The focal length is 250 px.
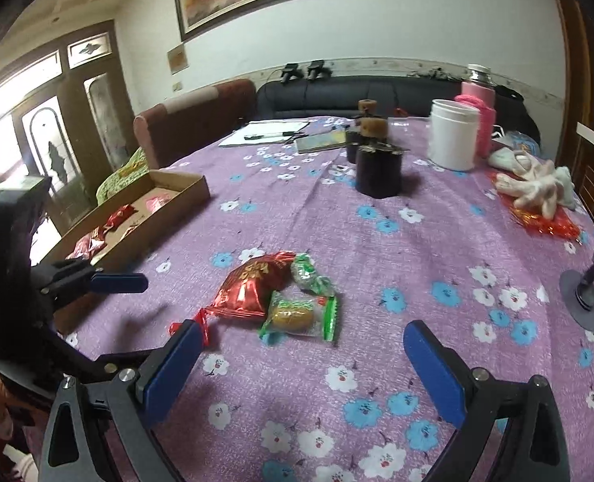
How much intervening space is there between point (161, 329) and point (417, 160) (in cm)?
42.1

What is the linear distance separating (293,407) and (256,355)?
1.82 inches

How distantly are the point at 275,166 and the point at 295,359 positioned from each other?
0.336 meters

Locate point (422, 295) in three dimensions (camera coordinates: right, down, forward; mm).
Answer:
(99, 42, 172)

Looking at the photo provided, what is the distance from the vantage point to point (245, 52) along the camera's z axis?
1531 millimetres

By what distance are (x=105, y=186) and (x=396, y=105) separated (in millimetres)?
2548

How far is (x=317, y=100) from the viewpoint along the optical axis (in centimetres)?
133.5

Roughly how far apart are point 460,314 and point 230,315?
175 millimetres

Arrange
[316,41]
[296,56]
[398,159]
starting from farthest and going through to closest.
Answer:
1. [296,56]
2. [316,41]
3. [398,159]

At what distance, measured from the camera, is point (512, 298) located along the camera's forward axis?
0.145 m

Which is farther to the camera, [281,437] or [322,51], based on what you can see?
[322,51]

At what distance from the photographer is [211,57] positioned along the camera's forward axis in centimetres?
167.0

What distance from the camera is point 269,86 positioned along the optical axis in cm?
147.9

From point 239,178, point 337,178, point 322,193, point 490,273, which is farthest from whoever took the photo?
point 239,178

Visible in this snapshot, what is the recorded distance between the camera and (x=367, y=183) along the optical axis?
27.8 cm

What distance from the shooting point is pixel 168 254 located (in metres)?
0.262

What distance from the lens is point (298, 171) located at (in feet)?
1.233

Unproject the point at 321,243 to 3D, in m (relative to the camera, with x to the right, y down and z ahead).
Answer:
(0.024, 0.003, 0.238)

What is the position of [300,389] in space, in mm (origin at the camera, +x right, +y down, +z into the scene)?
(2, 93, 134)

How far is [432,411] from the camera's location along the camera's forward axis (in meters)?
0.105

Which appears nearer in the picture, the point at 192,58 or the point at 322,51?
the point at 322,51

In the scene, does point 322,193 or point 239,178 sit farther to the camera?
point 239,178
